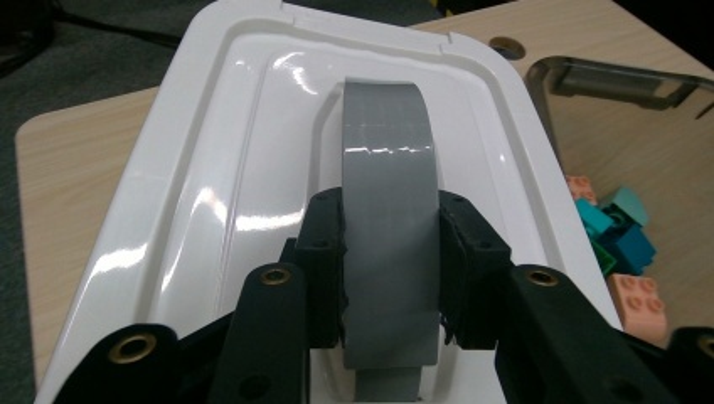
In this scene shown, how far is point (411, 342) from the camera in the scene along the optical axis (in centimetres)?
9.3

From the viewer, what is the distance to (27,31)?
1226mm

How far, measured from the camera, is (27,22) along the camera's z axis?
1224 mm

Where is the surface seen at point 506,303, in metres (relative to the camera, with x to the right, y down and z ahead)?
(0.029, 0.020, 0.072)

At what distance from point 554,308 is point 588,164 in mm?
326

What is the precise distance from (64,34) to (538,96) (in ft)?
5.53

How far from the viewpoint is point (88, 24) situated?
53.01 inches

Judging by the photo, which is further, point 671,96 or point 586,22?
point 586,22

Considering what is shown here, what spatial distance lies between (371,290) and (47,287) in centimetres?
29.3

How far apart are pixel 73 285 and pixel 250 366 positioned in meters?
0.30

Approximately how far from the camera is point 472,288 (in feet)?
0.25

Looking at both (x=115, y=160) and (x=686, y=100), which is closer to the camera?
(x=686, y=100)

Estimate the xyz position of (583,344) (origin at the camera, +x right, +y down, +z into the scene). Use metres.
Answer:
(0.034, 0.021, 0.054)

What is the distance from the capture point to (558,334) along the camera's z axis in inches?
2.20

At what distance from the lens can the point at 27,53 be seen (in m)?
1.23

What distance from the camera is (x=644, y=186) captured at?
330 mm

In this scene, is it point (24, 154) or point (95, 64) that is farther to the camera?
point (95, 64)
